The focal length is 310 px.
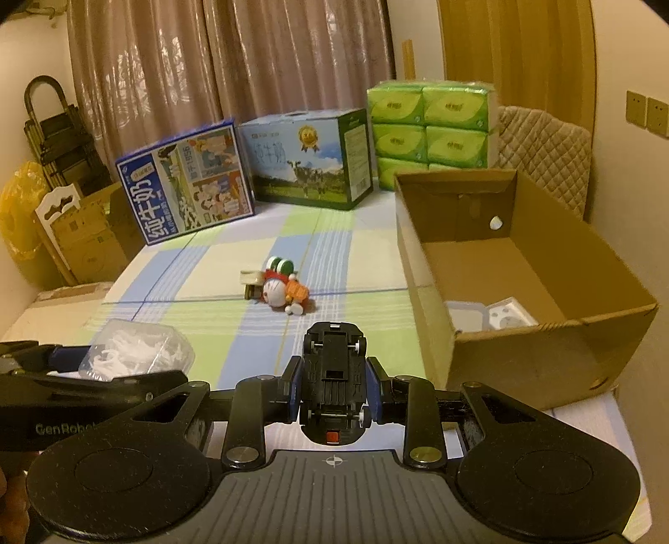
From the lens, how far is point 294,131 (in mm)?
583

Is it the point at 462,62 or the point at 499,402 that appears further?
the point at 462,62

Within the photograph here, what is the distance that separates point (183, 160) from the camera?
1.879 feet

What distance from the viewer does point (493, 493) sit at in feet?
0.139

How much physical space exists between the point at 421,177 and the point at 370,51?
126.0 centimetres

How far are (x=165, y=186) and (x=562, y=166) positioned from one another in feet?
3.297

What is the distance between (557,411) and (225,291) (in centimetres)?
49.1

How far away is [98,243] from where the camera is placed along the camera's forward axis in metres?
1.063

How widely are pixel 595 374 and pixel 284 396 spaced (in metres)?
0.294

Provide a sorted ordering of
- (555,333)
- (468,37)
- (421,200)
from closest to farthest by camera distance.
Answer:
1. (555,333)
2. (421,200)
3. (468,37)

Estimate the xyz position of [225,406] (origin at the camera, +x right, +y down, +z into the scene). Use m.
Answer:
(-0.032, 0.035, 0.085)

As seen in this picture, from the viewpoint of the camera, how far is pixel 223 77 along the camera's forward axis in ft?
3.949

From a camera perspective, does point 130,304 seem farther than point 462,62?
No

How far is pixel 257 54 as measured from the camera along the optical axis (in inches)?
47.51

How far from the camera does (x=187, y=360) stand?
0.580 ft

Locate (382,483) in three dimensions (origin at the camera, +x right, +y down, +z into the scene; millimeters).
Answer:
(9, 36, 50)

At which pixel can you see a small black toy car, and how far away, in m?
[333, 376], 0.129 m

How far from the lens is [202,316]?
17.70 inches
